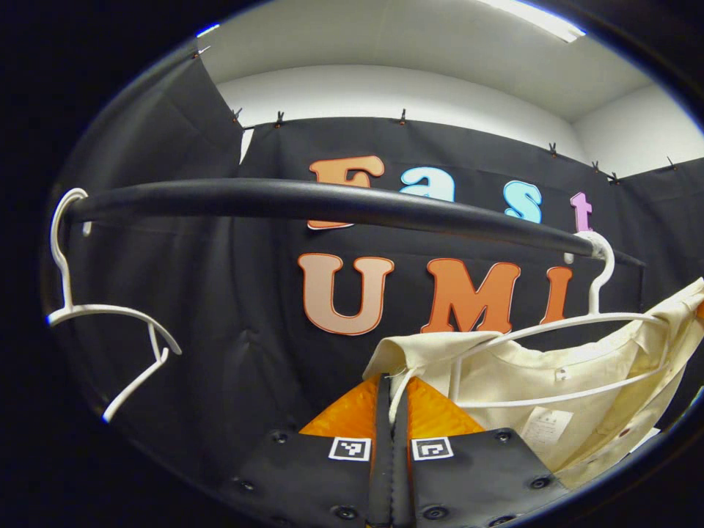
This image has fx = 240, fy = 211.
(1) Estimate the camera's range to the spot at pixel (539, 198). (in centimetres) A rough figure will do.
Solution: 67
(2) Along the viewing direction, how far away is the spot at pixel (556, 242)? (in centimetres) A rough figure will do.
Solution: 12
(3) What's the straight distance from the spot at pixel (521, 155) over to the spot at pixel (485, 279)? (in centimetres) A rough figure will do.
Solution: 65
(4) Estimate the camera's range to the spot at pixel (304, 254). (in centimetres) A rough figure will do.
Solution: 80
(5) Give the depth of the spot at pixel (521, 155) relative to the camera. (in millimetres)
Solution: 700
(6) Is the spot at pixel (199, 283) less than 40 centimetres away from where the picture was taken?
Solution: no
